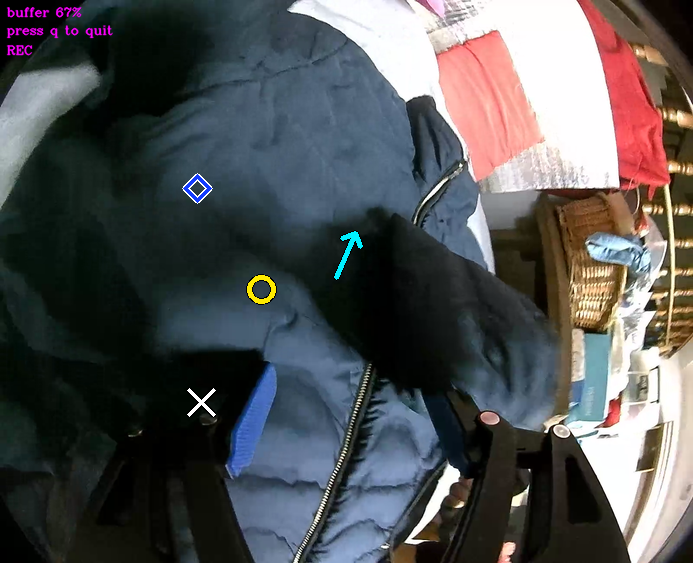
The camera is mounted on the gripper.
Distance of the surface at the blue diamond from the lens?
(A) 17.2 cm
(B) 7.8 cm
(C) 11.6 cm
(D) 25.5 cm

(B) 7.8 cm

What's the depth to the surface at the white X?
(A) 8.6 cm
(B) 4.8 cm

(A) 8.6 cm

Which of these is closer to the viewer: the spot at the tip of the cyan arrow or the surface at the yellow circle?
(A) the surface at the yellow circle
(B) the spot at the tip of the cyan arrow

(A) the surface at the yellow circle

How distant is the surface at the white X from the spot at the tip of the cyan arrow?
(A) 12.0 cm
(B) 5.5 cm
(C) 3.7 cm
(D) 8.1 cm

(A) 12.0 cm

